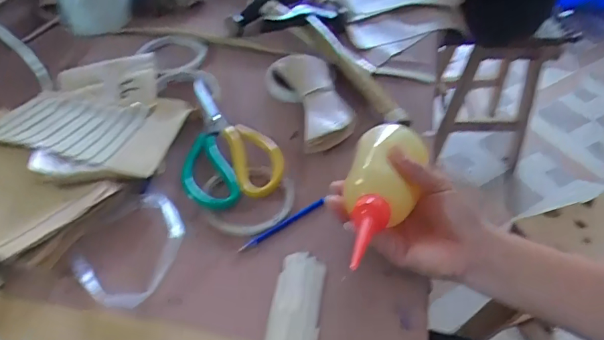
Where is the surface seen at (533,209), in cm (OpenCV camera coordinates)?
(67.1, 11.4, 131.2)

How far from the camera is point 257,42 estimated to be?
24.38 inches

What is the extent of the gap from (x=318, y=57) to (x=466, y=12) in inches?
13.57

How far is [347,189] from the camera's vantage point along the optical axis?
0.368m

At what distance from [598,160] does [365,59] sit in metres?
1.140

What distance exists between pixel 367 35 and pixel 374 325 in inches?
16.63

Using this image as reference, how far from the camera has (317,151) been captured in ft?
1.644

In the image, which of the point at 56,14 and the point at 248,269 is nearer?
the point at 248,269

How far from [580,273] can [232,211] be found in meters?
0.310

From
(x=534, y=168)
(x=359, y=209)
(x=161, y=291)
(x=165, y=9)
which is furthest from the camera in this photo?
(x=534, y=168)

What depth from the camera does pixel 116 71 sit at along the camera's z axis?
58.4 centimetres

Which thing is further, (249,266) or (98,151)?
(98,151)

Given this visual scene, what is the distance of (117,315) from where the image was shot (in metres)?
0.375

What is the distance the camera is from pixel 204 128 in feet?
1.707

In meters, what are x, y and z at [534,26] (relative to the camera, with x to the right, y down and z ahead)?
(0.523, -0.323, 1.016)

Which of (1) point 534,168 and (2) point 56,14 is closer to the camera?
(2) point 56,14

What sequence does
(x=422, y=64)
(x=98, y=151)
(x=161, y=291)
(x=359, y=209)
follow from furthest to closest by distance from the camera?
(x=422, y=64) → (x=98, y=151) → (x=161, y=291) → (x=359, y=209)

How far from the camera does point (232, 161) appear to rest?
0.490m

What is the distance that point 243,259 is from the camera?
0.416 m

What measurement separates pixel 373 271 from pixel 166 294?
17.8cm

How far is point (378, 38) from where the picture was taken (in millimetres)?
640

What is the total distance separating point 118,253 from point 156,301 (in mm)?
70

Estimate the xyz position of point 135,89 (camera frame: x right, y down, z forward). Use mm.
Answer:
(-207, -100, 563)
